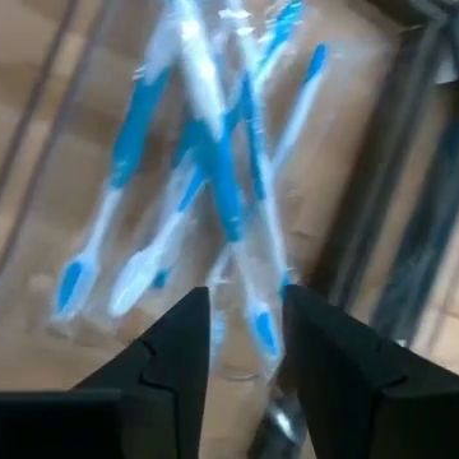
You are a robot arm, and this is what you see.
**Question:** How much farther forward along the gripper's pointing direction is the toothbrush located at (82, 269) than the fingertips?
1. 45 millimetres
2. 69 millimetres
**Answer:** 2. 69 millimetres

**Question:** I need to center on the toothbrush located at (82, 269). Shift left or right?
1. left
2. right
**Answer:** 1. left

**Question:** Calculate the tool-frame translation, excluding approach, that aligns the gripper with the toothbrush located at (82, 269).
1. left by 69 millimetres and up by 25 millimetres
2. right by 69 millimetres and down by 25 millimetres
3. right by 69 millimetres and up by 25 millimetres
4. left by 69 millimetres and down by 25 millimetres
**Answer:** 4. left by 69 millimetres and down by 25 millimetres

